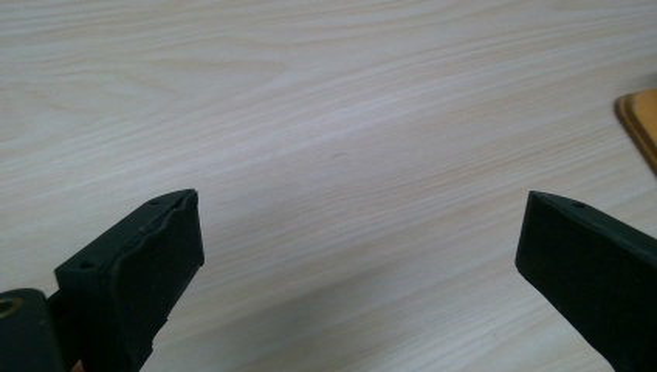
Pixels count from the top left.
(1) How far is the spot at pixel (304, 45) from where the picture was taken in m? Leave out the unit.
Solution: 0.192
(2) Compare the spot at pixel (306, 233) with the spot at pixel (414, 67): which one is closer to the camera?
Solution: spot at pixel (306, 233)
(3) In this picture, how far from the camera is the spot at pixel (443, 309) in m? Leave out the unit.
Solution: 0.148
